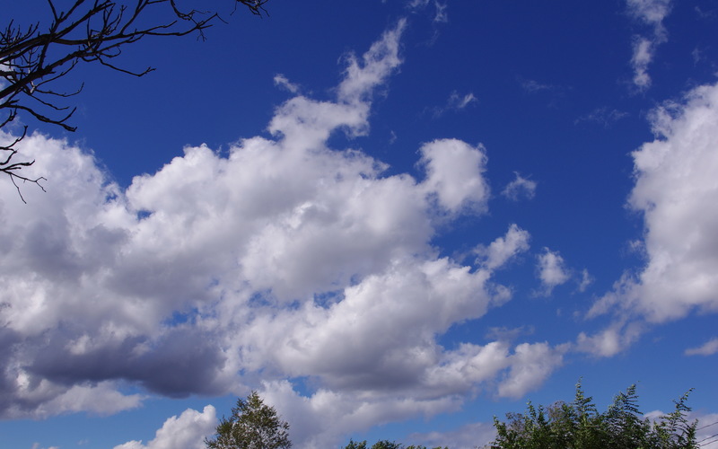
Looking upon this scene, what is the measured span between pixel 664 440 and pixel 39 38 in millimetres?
12488

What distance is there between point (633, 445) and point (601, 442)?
0.67 m

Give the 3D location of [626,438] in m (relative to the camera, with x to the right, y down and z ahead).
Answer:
(5.68, 4.54, 11.41)

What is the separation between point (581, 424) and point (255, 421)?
3777cm

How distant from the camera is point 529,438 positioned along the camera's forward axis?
12.4 meters

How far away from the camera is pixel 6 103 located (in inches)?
151

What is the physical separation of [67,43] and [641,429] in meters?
12.4

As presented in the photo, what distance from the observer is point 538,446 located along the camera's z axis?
469 inches

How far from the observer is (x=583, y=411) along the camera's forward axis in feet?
40.3

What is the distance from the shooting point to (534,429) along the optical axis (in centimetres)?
1209

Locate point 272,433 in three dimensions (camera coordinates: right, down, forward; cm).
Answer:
(-723, 1743, 4500)

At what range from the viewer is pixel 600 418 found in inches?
472

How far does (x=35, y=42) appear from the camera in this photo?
3576 millimetres

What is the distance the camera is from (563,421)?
12516 millimetres

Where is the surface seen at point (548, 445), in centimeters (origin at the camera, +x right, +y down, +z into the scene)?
(423, 493, 1200)

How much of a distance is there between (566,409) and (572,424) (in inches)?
18.7

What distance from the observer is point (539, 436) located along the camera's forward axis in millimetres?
12125
